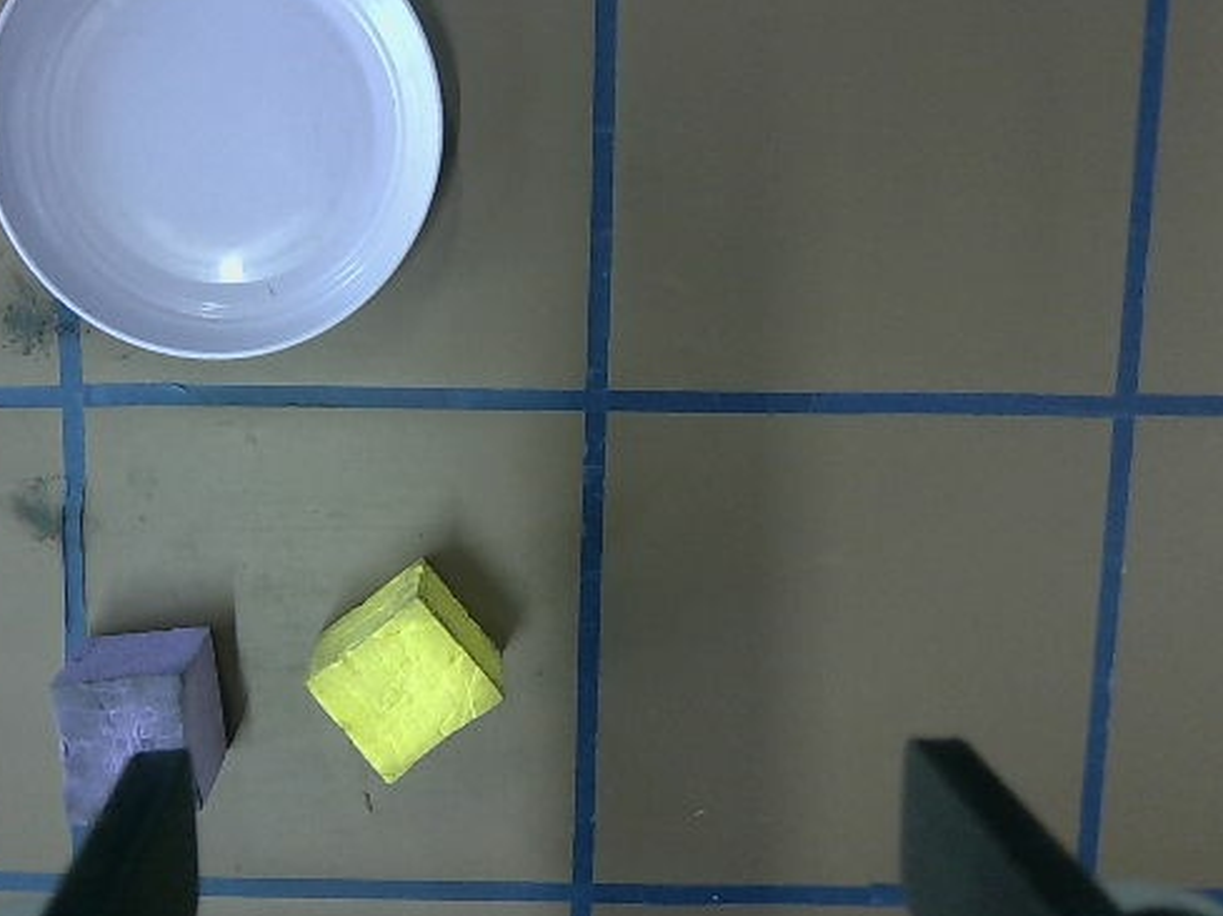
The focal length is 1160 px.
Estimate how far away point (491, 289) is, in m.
0.526
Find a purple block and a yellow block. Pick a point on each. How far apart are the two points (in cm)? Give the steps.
Purple block: pixel (141, 719), depth: about 48.9 cm
Yellow block: pixel (403, 666), depth: about 48.4 cm
Offset across the image: about 11.4 cm
Depth offset = 48.9 - 48.4 = 0.5 cm
Distance = sqrt(offset across the image^2 + depth offset^2) = sqrt(11.4^2 + 0.5^2) = 11.4 cm
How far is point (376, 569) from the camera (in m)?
0.541
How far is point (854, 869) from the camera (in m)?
0.552
